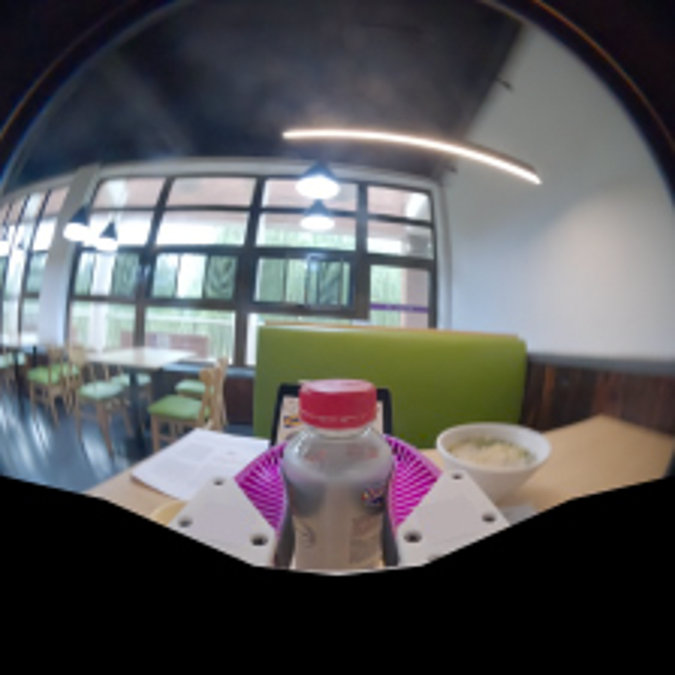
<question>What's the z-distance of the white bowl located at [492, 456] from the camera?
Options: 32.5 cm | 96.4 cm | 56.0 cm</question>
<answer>32.5 cm</answer>
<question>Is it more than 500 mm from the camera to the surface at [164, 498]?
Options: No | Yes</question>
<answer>No</answer>
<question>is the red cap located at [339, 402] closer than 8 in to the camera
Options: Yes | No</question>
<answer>Yes</answer>
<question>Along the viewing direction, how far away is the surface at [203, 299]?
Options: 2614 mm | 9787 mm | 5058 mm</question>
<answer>2614 mm</answer>
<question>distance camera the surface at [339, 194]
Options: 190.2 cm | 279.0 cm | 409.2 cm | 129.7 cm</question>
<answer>279.0 cm</answer>
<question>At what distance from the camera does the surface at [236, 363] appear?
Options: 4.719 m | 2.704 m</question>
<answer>2.704 m</answer>
